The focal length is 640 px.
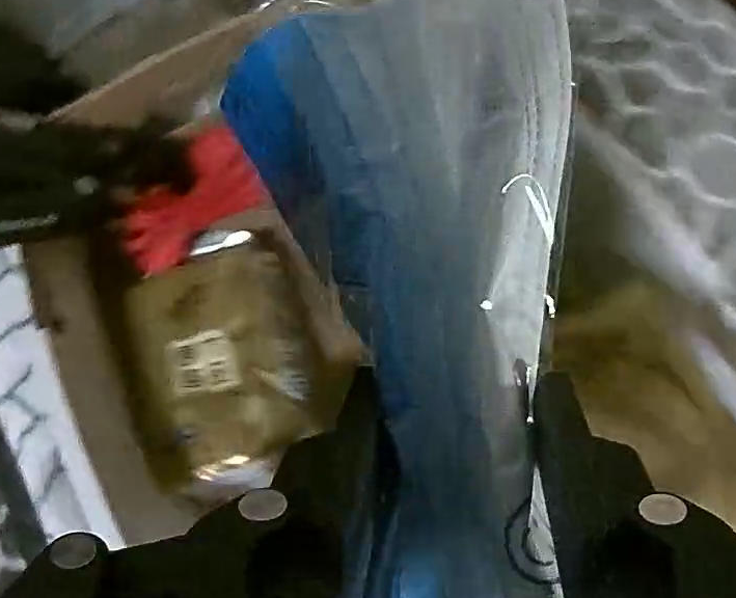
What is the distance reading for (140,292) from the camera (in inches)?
8.49

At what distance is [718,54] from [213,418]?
0.278m

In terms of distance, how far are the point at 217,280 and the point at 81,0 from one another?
402 millimetres

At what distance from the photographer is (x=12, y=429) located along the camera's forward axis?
0.218 meters

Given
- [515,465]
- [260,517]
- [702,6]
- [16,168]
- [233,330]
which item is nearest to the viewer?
[260,517]

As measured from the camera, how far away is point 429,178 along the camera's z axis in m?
0.138

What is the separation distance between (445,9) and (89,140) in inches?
5.07

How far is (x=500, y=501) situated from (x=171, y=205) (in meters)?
0.162

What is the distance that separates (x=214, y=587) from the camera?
72 millimetres

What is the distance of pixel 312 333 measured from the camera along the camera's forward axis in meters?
0.213

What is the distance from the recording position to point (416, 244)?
0.134 m

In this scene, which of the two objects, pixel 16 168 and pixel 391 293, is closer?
pixel 391 293

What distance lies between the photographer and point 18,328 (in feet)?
0.760

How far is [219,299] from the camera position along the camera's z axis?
0.692 feet

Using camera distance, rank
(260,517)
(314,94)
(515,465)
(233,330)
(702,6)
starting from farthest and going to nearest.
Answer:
(702,6) > (233,330) > (314,94) > (515,465) > (260,517)

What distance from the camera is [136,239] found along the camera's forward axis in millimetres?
223

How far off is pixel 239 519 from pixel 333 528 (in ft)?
0.044

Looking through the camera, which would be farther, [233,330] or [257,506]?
[233,330]

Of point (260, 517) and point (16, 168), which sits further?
point (16, 168)

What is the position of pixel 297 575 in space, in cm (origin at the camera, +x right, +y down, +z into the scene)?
(-1.0, 3.7, 8.1)

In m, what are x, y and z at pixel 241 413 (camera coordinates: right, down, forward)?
(-0.040, 0.036, 0.195)

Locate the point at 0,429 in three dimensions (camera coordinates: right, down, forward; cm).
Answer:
(-15.3, 5.7, 23.1)

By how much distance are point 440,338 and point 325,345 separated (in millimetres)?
90
